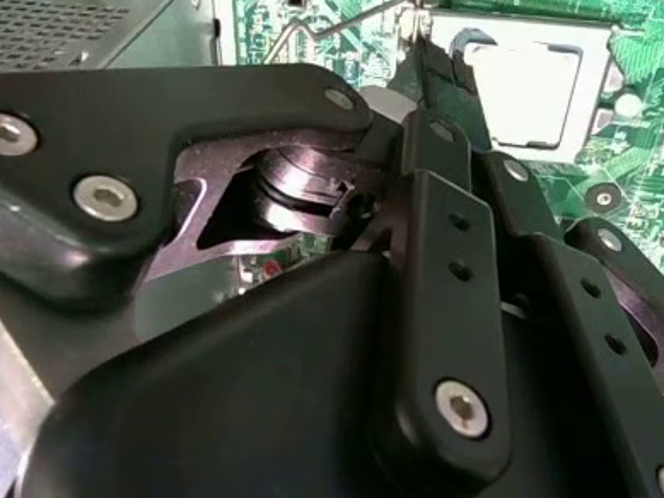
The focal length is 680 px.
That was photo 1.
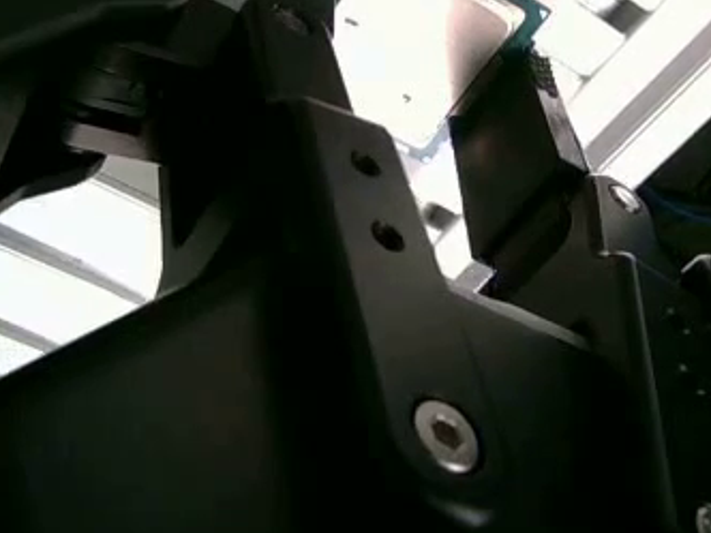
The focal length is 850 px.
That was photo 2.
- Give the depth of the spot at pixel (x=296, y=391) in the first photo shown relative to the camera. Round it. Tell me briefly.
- Its depth is about 7 centimeters.
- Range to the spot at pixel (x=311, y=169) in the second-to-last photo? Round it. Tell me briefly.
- It's roughly 12 centimeters from the lens.
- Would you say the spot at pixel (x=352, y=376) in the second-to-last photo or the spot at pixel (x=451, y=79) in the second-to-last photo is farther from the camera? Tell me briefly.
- The spot at pixel (x=451, y=79) in the second-to-last photo is more distant.
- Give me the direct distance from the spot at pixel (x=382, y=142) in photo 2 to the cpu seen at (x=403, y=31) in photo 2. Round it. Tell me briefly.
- About 6 centimeters, straight-line.
